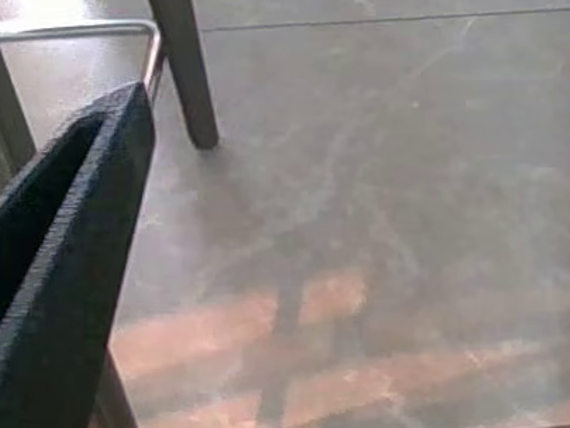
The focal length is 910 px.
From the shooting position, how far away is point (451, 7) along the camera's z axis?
46.27 inches

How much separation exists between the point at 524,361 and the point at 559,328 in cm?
5.0

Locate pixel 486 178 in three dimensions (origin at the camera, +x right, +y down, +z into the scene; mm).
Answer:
(221, -39, 971)

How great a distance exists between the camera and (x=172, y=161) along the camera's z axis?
1.041m

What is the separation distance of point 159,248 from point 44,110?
0.951 ft

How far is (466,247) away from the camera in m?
0.913

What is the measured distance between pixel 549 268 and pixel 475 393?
0.526ft

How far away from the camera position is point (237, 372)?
0.848m

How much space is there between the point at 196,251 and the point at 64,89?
0.328 meters

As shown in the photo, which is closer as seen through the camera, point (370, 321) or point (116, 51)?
point (370, 321)

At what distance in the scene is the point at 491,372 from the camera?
816 millimetres

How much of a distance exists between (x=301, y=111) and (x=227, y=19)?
0.693 ft

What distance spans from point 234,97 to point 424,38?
0.837 ft

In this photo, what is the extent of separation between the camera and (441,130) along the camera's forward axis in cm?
102.4

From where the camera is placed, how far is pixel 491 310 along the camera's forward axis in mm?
859

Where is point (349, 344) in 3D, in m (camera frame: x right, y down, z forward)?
(0.063, 0.120, 0.854)

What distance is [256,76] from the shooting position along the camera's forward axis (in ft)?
3.668

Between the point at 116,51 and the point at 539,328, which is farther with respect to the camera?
the point at 116,51

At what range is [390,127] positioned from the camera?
103.6 centimetres

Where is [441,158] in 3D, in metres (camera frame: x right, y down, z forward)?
(0.176, -0.062, 0.997)
